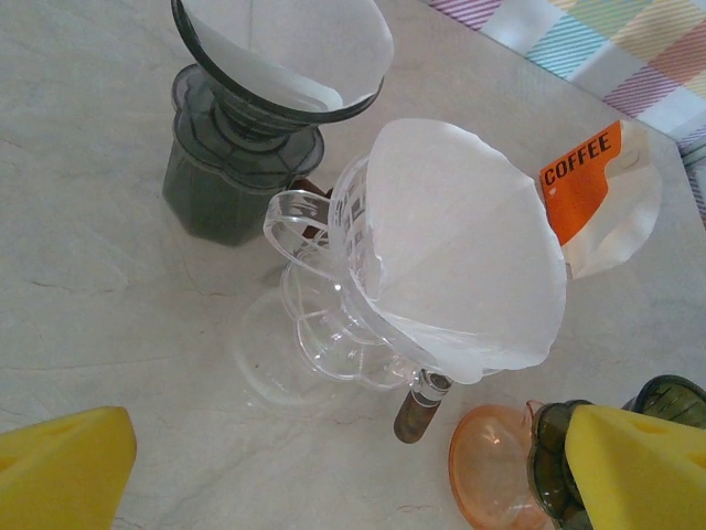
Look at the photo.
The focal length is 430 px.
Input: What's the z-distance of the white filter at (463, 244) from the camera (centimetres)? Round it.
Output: 19
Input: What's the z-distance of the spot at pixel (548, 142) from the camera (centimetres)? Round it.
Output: 60
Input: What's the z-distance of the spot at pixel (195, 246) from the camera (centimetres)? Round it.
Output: 33
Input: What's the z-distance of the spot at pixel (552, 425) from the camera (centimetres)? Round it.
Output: 28
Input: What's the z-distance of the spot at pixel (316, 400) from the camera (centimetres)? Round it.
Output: 32
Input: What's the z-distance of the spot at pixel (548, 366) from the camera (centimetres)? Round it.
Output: 44
